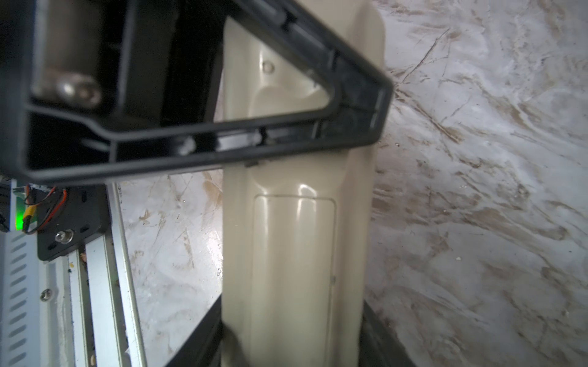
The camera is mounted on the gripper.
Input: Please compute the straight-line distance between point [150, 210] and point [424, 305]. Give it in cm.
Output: 26.3 centimetres
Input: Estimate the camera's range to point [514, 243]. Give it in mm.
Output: 165 millimetres
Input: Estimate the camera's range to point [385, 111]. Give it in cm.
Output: 5.1 centimetres
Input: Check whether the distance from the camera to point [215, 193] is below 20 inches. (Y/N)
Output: Y
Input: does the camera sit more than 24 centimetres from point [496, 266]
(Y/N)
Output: N
